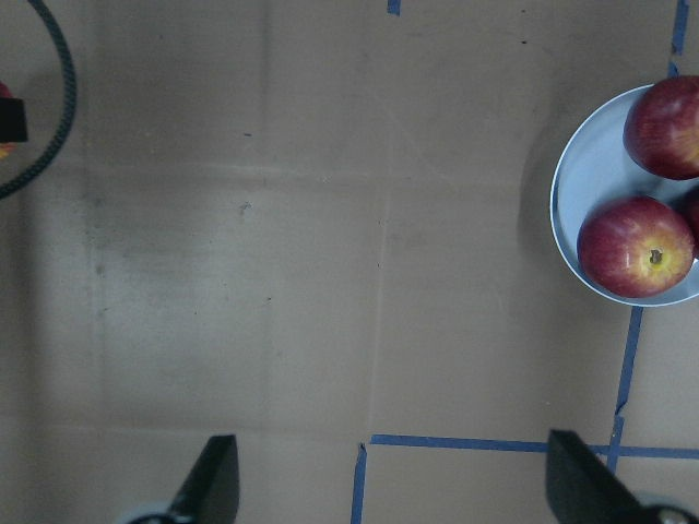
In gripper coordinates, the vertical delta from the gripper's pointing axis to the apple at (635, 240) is 5 centimeters up.
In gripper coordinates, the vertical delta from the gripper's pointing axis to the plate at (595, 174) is 10 centimeters up.
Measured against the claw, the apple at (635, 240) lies right.
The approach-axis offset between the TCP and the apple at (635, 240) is 22 centimeters.
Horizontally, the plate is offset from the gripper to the right.
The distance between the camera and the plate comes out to 43 centimeters.
